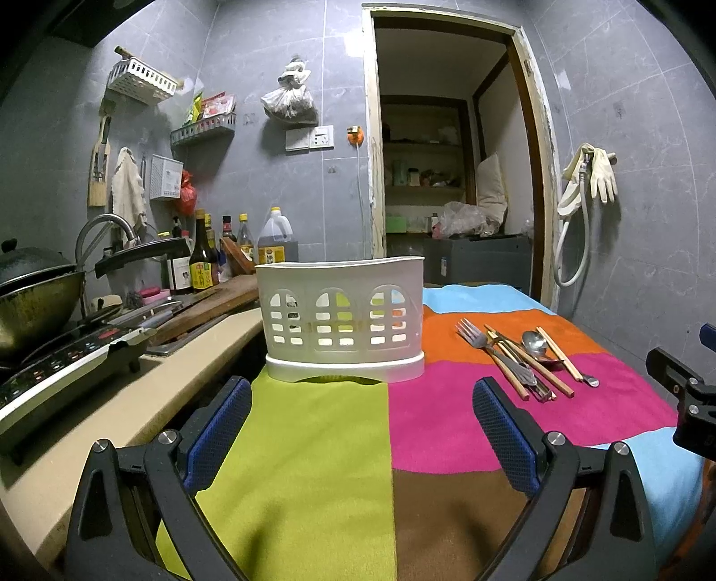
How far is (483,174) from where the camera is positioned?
1692mm

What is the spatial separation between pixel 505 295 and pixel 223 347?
0.581m

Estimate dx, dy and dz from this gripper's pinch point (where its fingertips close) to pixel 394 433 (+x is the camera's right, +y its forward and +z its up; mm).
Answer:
(29, 74, -72)

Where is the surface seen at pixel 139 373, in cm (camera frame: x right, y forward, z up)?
(-29.6, 27.1, -9.6)

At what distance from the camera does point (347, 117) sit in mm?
812

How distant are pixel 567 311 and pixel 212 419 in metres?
1.250

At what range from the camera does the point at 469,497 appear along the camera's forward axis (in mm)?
131

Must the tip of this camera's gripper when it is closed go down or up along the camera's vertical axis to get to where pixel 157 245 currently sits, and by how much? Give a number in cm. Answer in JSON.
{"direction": "up", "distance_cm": 13.1}

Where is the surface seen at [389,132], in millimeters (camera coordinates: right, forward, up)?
(242, 1954, 1396)

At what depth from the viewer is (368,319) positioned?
0.899 feet

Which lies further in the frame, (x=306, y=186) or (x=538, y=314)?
(x=306, y=186)

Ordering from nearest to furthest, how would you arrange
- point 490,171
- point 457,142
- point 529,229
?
point 529,229
point 490,171
point 457,142

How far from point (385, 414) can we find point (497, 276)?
4.237 feet

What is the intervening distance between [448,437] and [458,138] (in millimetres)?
2387

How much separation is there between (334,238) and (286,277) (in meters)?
0.676

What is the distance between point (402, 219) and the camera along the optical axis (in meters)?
2.016

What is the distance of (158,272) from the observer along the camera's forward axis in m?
0.774

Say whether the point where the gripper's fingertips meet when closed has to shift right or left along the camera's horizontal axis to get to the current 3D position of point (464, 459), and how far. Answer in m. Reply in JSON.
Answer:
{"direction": "right", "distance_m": 0.078}

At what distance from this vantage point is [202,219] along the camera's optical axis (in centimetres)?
73.8

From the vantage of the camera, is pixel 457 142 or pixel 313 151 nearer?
pixel 313 151

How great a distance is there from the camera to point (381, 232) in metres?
0.928

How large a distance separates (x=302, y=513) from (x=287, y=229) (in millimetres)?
834

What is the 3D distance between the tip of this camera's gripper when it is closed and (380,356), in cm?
15.5

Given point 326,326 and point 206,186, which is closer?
point 326,326

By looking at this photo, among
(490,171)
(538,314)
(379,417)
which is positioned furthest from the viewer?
(490,171)

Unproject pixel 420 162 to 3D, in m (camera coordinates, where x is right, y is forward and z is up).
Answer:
(0.503, 2.031, 1.156)

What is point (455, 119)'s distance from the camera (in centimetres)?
188.1
